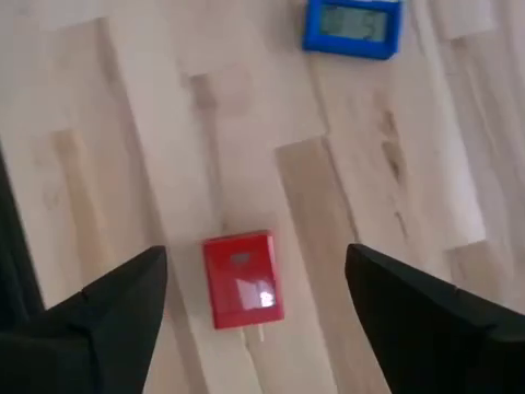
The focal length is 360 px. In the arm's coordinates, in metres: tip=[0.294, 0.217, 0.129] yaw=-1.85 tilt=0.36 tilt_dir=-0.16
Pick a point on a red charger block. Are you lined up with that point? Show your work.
Red charger block: pixel (238, 255)
Where the gripper would land: (254, 223)
Gap right in the picture ≈ -0.011 m
Gap up in the picture ≈ -0.018 m
Picture right, in the arm's axes = (cos(yaw), sin(yaw)) = (cos(-1.85), sin(-1.85)) = (-0.276, -0.961)
Picture up, in the arm's axes = (-sin(yaw), cos(yaw)) = (0.961, -0.276)
Move = gap right × picture right + gap up × picture up = -0.011 × (-0.276, -0.961) + (-0.018) × (0.961, -0.276) = (-0.014, 0.016) m
Goal = tip + move = (0.294, 0.217) + (-0.014, 0.016) = (0.280, 0.233) m
Length of the move = √((-0.014)² + 0.016²) = 0.021 m
Lined up (within 0.02 m)? 0.021 ≥ 0.02, so no
